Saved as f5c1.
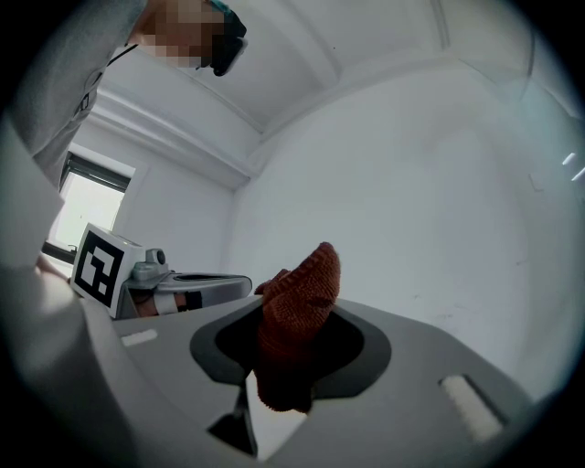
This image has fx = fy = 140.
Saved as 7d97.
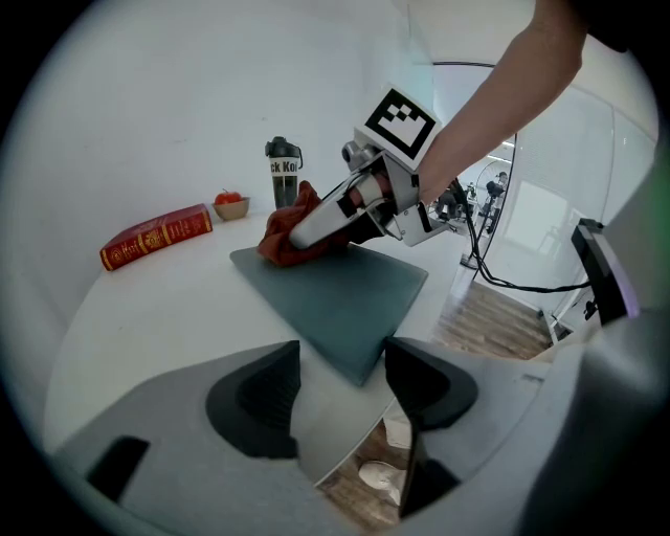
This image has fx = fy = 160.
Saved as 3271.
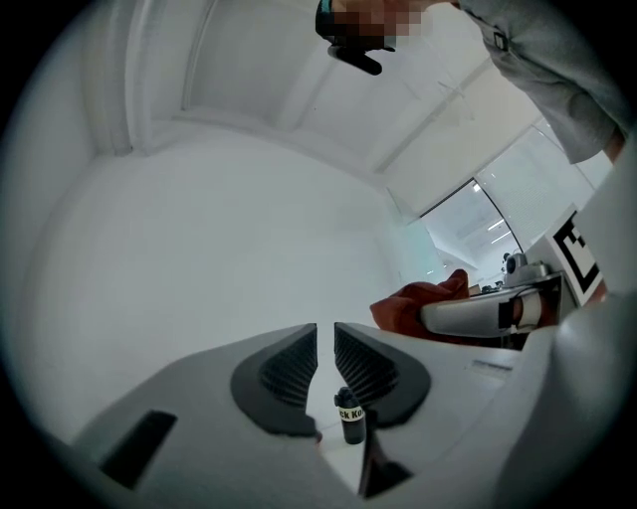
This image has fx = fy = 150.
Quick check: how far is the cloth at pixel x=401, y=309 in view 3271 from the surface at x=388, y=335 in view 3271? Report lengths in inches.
About 2.1 inches.
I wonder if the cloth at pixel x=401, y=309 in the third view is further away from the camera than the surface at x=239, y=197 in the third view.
No.
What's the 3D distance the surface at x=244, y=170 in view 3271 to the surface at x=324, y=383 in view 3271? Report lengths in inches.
About 46.9 inches.
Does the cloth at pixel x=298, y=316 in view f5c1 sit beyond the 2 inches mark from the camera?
Yes.
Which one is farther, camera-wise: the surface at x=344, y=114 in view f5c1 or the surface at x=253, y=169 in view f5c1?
The surface at x=253, y=169 in view f5c1.
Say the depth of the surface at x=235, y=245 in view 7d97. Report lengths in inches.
About 10.2 inches.
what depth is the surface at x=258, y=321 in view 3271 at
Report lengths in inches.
About 19.8 inches.
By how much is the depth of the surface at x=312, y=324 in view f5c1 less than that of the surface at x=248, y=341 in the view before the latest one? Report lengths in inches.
1.7 inches.
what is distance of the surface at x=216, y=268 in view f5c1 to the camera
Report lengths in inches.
About 52.2 inches.
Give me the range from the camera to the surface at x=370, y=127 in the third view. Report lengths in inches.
About 64.9 inches.
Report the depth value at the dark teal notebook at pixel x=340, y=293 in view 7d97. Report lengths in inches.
About 5.1 inches.
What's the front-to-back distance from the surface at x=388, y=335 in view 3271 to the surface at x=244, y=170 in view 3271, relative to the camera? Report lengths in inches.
About 28.5 inches.
